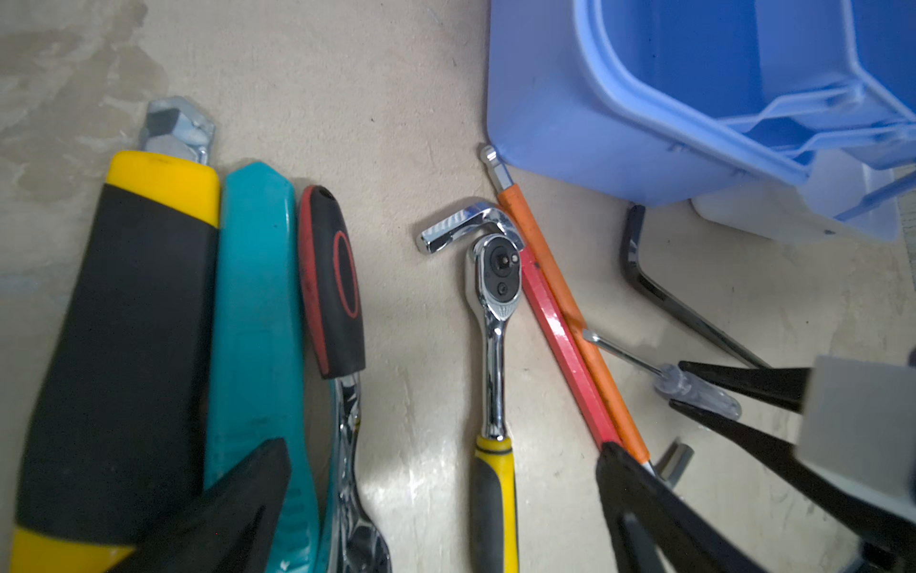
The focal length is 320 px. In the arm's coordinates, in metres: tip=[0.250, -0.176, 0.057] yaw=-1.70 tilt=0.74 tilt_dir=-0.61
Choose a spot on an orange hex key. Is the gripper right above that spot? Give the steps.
Orange hex key: pixel (510, 196)
Going straight down, the gripper lands at: (396, 424)
Gap right in the picture: about 0.053 m
Gap up in the picture: about 0.098 m
Picture right, in the arm's axes = (cos(yaw), sin(yaw)) = (cos(-1.70), sin(-1.70)) = (-0.129, -0.992)
Picture up, in the arm's axes = (-sin(yaw), cos(yaw)) = (0.992, -0.129)
Move = gap right * picture right + gap up * picture up = 0.053 * (-0.129, -0.992) + 0.098 * (0.992, -0.129) = (0.090, -0.065) m
New position = tip + move = (0.250, -0.176) + (0.090, -0.065) = (0.340, -0.241) m
Length of the move = sqrt(0.090^2 + (-0.065)^2) = 0.111 m
Lined up (within 0.02 m)? 0.111 >= 0.02, so no
